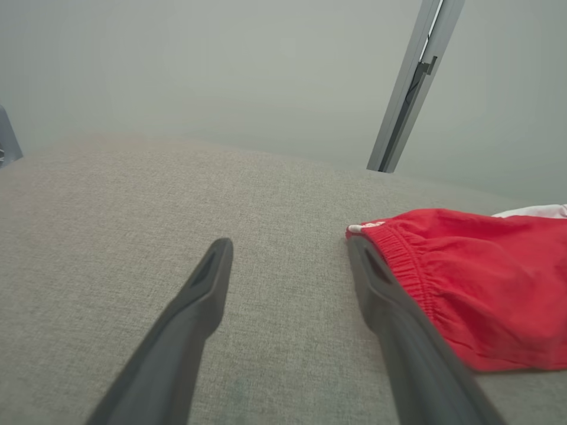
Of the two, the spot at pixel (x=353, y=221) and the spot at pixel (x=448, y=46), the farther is the spot at pixel (x=448, y=46).
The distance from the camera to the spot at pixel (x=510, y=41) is 52.9 cm.
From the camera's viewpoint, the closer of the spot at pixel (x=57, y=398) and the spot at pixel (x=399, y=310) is the spot at pixel (x=399, y=310).
